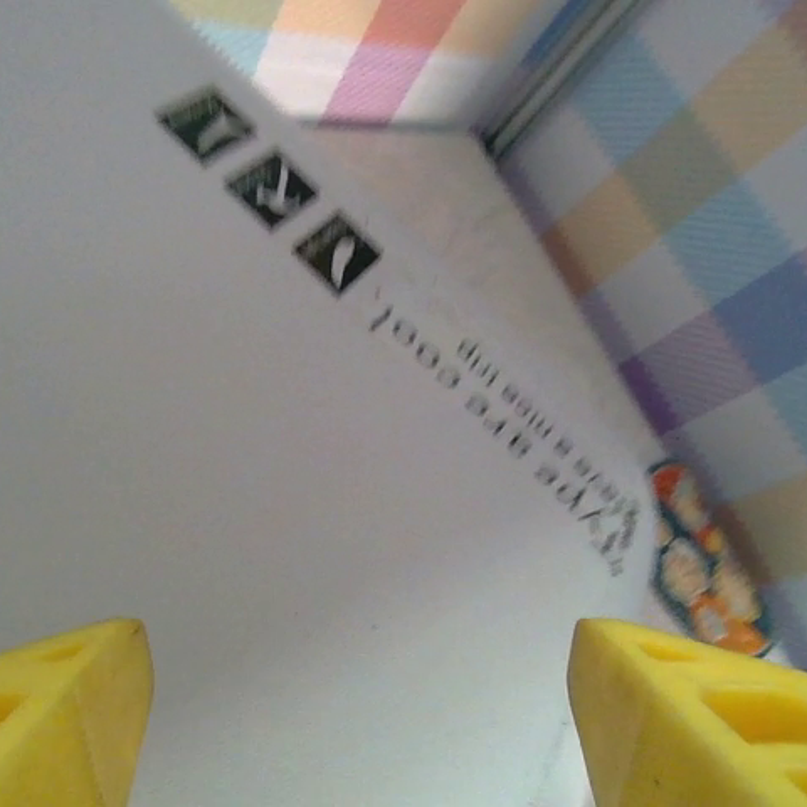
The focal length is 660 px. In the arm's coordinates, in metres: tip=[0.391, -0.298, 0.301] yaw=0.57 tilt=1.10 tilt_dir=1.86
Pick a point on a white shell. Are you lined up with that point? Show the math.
White shell: at (163, 421)
Going straight down, the gripper lands at: (214, 716)
Gap right in the image ~ -0.021 m
Gap up in the image ~ 0.065 m
Image right, in the arm's axes = (cos(yaw), sin(yaw)) = (cos(0.57), sin(0.57)) = (0.842, 0.540)
Image up, in the arm's axes = (-sin(yaw), cos(yaw)) = (-0.540, 0.842)
Move = gap right * image right + gap up * image up = -0.021 * (0.842, 0.540) + 0.065 * (-0.540, 0.842) = (-0.053, 0.043) m
Goal = tip + move = (0.391, -0.298) + (-0.053, 0.043) = (0.338, -0.255) m
Distance to move = sqrt((-0.053)**2 + 0.043**2) = 0.068 m
Lined up (within 0.02 m)? 0.068 >= 0.02, so no
